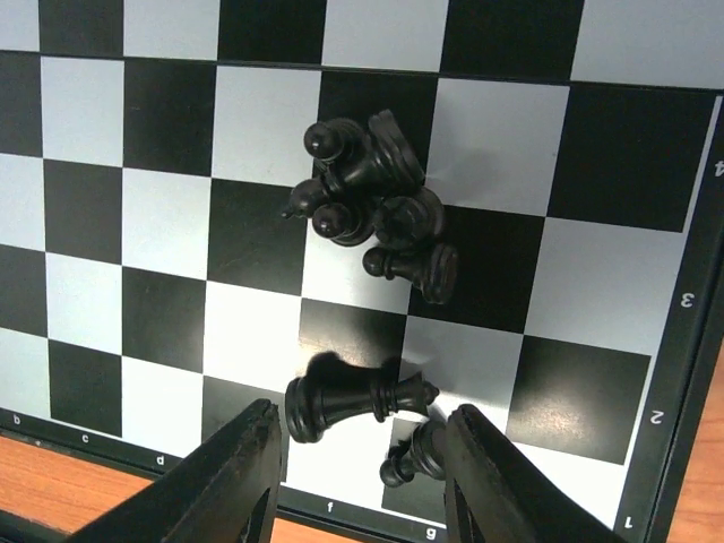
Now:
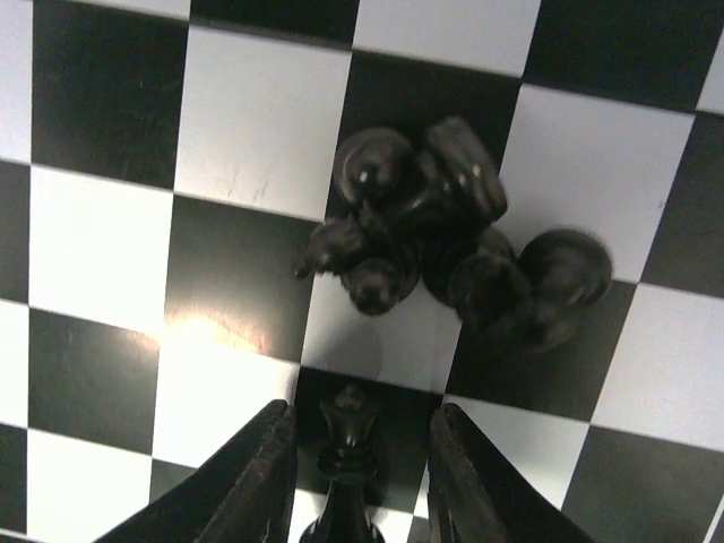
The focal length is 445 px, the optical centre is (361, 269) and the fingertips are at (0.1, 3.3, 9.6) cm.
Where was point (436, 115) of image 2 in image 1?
[380, 106]
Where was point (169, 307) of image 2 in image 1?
[211, 259]
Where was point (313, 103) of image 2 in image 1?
[298, 107]
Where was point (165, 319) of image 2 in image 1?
[209, 268]
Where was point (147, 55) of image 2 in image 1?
[191, 87]
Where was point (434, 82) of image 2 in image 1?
[378, 83]
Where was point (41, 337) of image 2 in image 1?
[130, 287]
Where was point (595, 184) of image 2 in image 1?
[503, 144]
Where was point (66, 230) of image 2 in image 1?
[144, 209]
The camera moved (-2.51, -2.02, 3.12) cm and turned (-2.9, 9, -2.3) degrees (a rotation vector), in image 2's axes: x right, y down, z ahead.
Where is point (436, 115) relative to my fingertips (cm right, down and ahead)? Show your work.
Match in image 1: (380, 106)
Lens distortion: small
Corrected for the turn = (380, 106) rotated by (2.9, -9, 2.3) degrees = (317, 79)
Shift in x = 317 - 436 = -119 px
Pixels from centre = 317 - 361 = -44 px
Depth = (focal length × move right - pixels from centre × move ahead) / shift = (445 × (-2.51) - (-44) × 3.12) / (-119) = (-1116.95 - (-137.28)) / (-119) = -979.67 / (-119) = 8.2 cm
Right of the camera = (x - centre x) × depth / focal length = (436 - 361) × 8.2 / 445 = 1.4 cm
Down from the camera = (y - centre y) × depth / focal length = (115 - 269) × 8.2 / 445 = -2.8 cm
From the fingertips = (right, down, depth) - fingertips = (1.4, -2.8, 8.2) - (0.1, 3.3, 9.6) = (1.3, -6.1, -1.4) cm
If I closed now, would that point be between the fingertips? no
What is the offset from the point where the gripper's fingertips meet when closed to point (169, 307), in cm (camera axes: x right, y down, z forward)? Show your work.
Match in image 1: (211, 259)
Lens distortion: small
Corrected for the turn = (211, 259) rotated by (2.9, -9, 2.3) degrees = (129, 227)
Shift in y = 227 - 307 = -80 px
Pixels from centre = 227 - 269 = -42 px
Depth = (focal length × move down - pixels from centre × move ahead) / shift = (445 × (-2.02) - (-42) × 3.12) / (-80) = (-898.9 - (-131.04)) / (-80) = -767.86 / (-80) = 9.6 cm
Right of the camera = (x - centre x) × depth / focal length = (169 - 361) × 9.6 / 445 = -4.1 cm
Down from the camera = (y - centre y) × depth / focal length = (307 - 269) × 9.6 / 445 = 0.8 cm
From the fingertips = (right, down, depth) - fingertips = (-4.1, 0.8, 9.6) - (0.1, 3.3, 9.6) = (-4.2, -2.5, 0.0) cm
If I closed now, would that point be between the fingertips? no
